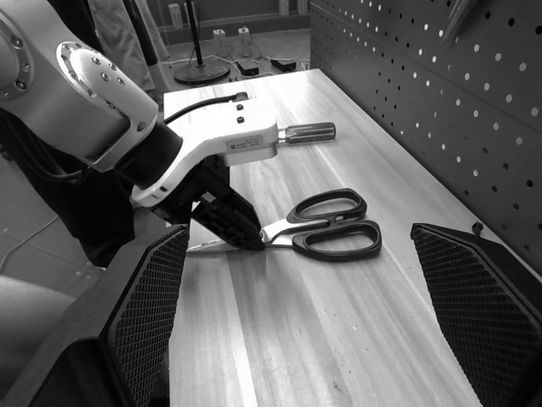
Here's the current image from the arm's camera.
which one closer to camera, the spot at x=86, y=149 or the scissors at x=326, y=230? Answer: The spot at x=86, y=149.
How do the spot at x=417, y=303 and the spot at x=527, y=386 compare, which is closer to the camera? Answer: The spot at x=527, y=386.
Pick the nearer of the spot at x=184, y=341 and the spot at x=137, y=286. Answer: The spot at x=137, y=286.
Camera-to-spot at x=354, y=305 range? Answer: Around 25.7 centimetres.
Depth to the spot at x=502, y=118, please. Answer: Around 26.8 centimetres.
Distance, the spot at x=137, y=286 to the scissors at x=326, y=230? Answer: Around 25.3 centimetres.
